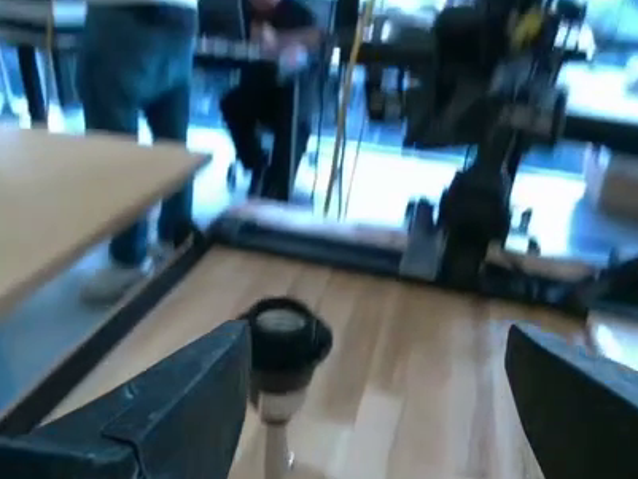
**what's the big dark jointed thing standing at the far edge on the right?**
it looks like another robot arm, though it's pretty blurry.

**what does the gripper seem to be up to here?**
reaching toward an upright object

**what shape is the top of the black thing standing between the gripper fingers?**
it's roundish, like a ring with a paler middle.

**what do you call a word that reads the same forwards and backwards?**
a palindrome

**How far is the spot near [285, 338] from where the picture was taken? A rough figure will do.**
24 centimeters

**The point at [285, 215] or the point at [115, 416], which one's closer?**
The point at [115, 416]

